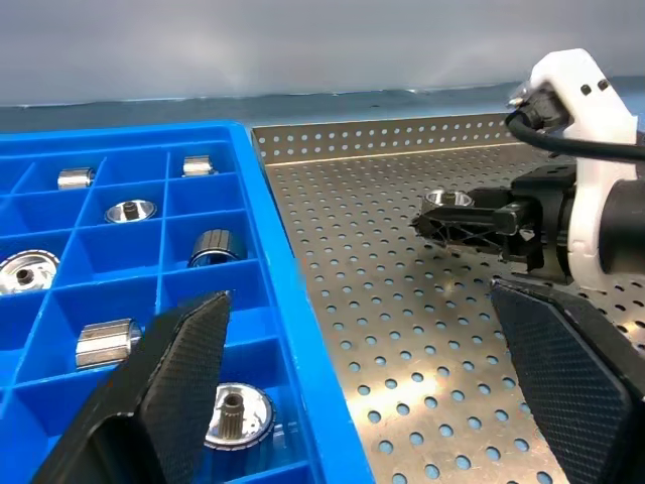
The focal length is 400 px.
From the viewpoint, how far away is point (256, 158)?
295mm

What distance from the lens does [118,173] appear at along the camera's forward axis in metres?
0.302

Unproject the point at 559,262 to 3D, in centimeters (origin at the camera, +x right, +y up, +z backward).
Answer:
(13.3, -1.0, -22.4)

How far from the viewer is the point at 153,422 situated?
0.063 m

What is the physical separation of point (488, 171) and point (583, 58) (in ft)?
0.854

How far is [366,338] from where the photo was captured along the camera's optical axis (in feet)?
0.844

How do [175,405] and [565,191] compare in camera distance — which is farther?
[565,191]

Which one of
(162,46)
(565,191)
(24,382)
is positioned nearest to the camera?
(24,382)

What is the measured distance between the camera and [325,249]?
0.327 meters

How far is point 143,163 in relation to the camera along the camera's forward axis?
0.305m

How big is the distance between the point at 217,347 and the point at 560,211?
7.78 inches

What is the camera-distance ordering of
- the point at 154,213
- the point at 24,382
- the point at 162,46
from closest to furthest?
1. the point at 24,382
2. the point at 154,213
3. the point at 162,46

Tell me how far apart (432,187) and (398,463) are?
287mm

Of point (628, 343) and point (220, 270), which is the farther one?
point (220, 270)

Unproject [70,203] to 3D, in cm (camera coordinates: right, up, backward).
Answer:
(-17.0, 2.8, -26.2)

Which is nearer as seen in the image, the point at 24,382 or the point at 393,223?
the point at 24,382

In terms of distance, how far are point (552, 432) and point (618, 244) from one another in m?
0.152

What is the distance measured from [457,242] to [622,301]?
0.132m

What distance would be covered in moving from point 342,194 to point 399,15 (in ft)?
1.019

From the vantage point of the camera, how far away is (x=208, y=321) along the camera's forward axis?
0.088m

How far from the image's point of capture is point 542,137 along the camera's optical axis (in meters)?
0.183

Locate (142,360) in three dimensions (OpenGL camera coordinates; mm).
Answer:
(-31, -20, -68)

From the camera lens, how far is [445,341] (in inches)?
10.17
